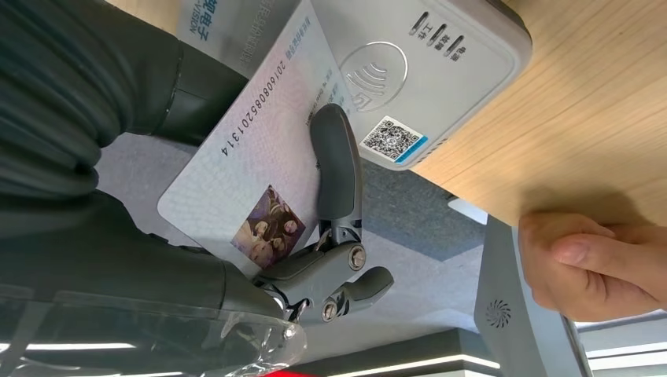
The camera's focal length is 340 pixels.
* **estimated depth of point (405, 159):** 6.8 in
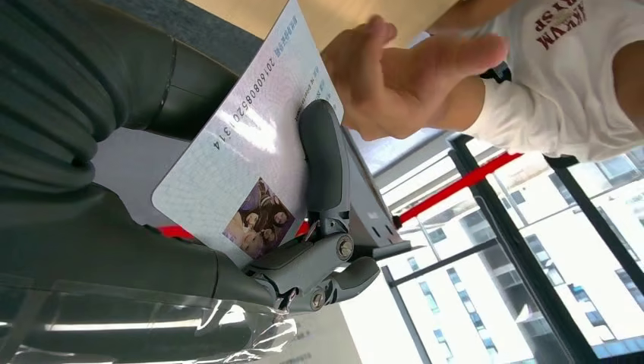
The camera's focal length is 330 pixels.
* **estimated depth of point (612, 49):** 21.1 in
